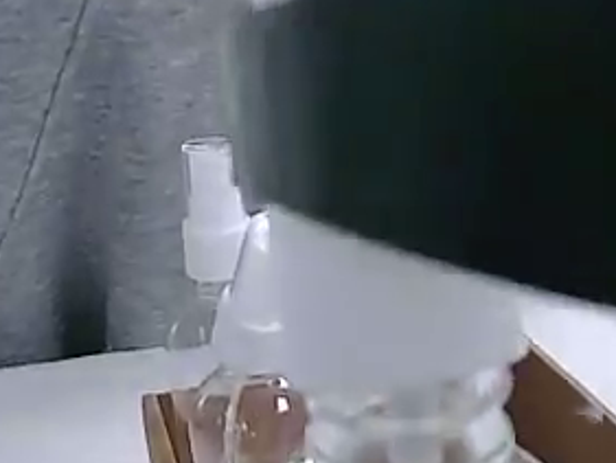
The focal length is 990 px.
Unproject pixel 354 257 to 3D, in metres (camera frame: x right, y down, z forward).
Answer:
(0.005, 0.003, 0.104)

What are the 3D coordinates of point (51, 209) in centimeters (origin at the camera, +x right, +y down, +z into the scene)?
(-12.2, -1.0, 48.0)

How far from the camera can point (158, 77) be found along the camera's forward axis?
0.462 m

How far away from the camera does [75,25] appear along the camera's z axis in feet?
1.467

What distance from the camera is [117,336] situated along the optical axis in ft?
1.691

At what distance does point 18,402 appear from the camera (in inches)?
17.05

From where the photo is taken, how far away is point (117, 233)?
1.608 ft

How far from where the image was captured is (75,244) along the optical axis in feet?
1.611

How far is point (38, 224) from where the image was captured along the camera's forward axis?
1.585 feet

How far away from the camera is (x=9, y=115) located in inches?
18.07

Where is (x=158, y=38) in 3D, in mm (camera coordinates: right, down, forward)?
(-66, -85, 456)

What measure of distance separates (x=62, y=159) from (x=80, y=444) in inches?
5.37

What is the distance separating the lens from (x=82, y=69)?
45.5 centimetres
